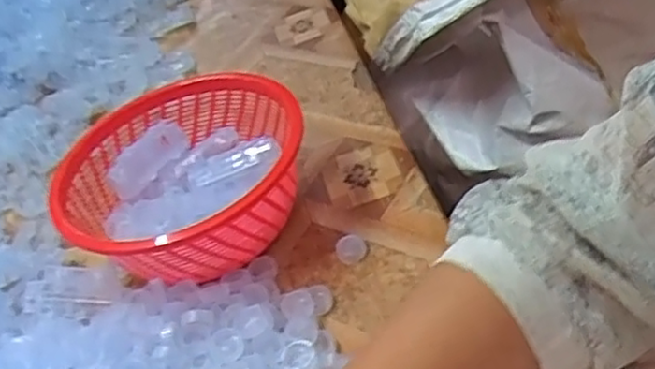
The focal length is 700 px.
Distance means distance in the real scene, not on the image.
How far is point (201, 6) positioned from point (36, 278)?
0.437m

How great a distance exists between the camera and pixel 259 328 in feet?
1.398

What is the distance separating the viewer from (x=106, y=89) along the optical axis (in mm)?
712

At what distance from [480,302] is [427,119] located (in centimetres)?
50.3

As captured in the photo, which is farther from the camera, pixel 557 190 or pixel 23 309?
pixel 23 309

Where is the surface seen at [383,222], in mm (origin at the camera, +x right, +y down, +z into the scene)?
(40, 27, 500)

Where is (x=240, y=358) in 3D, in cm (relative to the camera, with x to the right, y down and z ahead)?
(-5.2, 10.3, 41.3)

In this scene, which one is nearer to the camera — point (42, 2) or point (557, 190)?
point (557, 190)

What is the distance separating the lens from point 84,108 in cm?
69.9

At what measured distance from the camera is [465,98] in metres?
0.772

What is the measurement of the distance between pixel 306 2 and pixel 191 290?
0.415 meters

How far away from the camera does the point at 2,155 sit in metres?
0.661

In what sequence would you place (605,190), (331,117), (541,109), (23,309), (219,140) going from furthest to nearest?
(541,109) > (331,117) > (219,140) > (23,309) > (605,190)

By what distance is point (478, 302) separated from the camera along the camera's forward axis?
30.4 centimetres

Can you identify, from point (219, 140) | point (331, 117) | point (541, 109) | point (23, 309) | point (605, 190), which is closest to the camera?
point (605, 190)

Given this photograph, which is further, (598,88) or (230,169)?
(598,88)

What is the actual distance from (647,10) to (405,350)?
0.586 metres

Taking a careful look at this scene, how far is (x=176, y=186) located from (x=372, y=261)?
0.164 m

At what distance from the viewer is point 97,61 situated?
731mm

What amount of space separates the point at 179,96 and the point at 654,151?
370mm

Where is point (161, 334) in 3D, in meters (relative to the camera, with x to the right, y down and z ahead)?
(-0.101, 0.091, 0.424)

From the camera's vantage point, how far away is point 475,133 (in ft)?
2.465

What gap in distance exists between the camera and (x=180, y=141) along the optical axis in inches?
21.65
